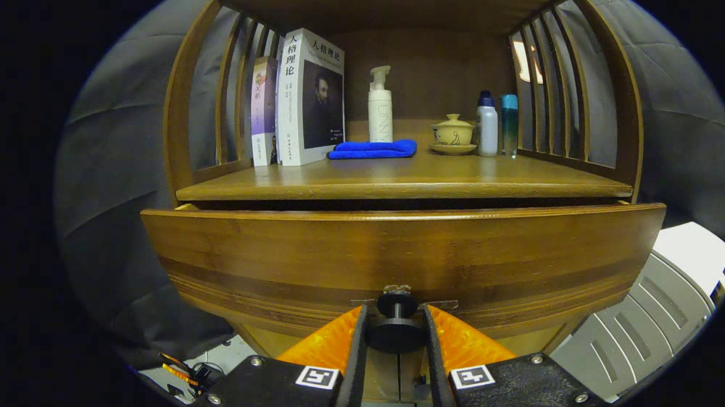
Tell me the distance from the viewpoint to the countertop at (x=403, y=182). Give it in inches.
7.5 inches, roughly.
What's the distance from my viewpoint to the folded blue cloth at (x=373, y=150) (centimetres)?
That's 37.1 centimetres.
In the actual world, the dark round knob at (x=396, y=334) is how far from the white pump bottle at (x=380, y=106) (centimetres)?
My estimate is 39.9 centimetres.
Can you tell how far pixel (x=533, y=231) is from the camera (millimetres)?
Depth: 115 millimetres.
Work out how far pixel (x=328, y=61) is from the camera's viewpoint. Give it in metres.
I'd estimate 0.365 metres.
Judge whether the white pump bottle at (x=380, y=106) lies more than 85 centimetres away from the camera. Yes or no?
no
